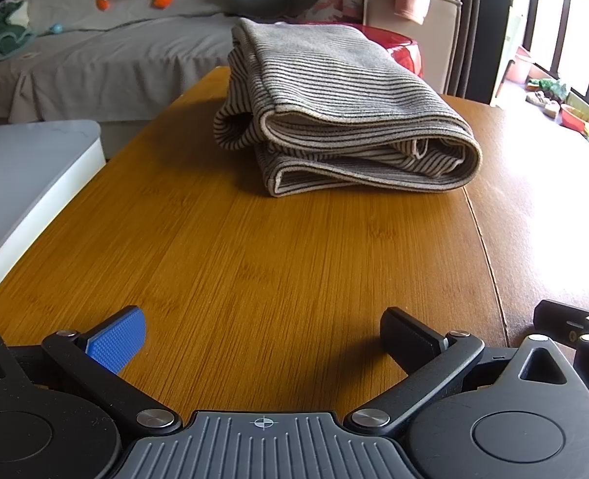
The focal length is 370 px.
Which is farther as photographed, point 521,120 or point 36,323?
point 521,120

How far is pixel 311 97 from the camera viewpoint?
8.44 inches

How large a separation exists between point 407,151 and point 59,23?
192.2 centimetres

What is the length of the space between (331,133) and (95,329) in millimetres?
174

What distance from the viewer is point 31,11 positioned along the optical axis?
4.155ft

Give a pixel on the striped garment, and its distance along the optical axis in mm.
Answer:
[338, 116], 209 mm

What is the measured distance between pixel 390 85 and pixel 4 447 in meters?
0.280

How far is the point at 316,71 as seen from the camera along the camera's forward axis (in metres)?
0.226

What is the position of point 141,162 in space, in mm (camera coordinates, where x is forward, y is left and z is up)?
(255, 115, 58)

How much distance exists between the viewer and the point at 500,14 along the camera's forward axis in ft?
3.451

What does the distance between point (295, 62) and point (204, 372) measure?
19.5 cm

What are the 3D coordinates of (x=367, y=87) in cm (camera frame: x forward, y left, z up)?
(23.6, -5.3, 10.5)

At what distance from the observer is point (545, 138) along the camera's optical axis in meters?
0.361

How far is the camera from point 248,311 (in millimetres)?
165

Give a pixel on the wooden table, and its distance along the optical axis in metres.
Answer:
(261, 253), 0.193 metres

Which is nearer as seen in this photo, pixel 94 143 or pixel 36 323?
pixel 36 323

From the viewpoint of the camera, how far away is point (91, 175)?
539mm

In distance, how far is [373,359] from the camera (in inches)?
5.88

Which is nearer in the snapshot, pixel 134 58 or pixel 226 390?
pixel 226 390
